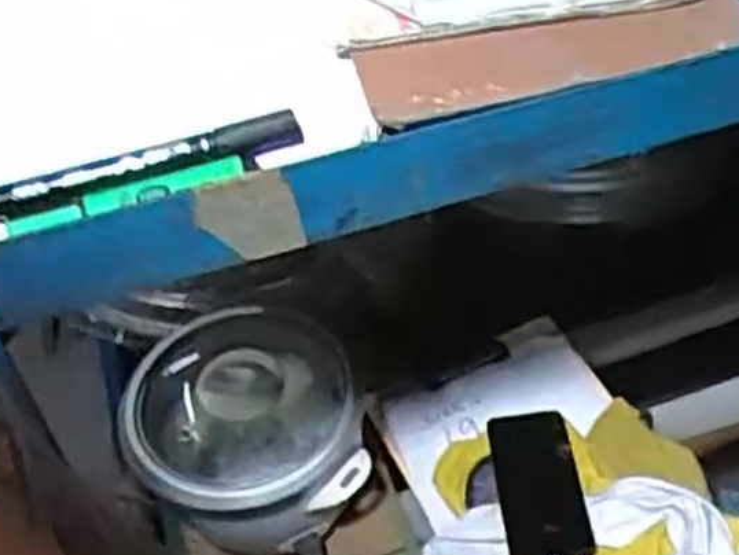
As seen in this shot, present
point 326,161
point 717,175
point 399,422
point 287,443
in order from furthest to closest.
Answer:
point 717,175 → point 399,422 → point 287,443 → point 326,161

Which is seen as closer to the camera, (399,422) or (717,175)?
(399,422)

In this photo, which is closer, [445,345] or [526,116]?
[526,116]

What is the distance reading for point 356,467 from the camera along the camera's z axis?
2.883ft

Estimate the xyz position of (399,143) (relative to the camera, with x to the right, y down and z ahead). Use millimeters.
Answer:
(14, -63, 476)

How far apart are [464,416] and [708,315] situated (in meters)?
0.35

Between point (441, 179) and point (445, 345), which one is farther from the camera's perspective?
point (445, 345)

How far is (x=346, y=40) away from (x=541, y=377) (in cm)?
63.5

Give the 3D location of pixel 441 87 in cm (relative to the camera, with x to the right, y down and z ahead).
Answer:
(3.6, -9.6, 50.6)

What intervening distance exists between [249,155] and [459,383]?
624 mm

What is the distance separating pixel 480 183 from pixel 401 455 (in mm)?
585

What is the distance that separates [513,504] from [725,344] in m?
0.41

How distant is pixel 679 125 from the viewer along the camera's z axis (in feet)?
1.75

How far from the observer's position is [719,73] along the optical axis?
518 millimetres

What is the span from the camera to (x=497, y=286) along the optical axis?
67.61 inches

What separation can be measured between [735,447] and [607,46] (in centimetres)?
136.6

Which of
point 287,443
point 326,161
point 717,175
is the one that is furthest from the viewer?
point 717,175

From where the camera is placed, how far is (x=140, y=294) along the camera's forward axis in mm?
1233

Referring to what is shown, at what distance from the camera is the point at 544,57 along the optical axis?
1.712ft

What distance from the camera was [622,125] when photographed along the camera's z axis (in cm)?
52.5

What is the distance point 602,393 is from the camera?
1055 mm

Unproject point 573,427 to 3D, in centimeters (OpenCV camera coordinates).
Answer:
(20.8, 15.3, 101.8)

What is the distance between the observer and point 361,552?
97.8 centimetres
